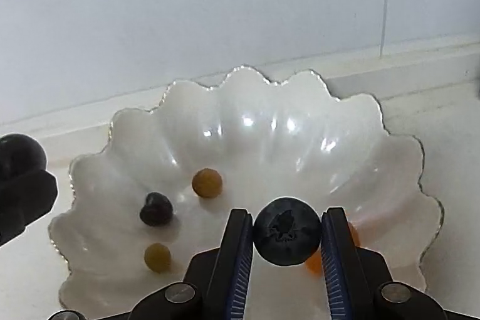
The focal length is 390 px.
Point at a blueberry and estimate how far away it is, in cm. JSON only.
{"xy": [286, 229], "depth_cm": 11.5}
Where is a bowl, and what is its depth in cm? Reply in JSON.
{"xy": [289, 138], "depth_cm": 35.9}
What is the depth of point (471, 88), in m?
0.437
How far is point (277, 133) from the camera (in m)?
0.362
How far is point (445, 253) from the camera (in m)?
0.288
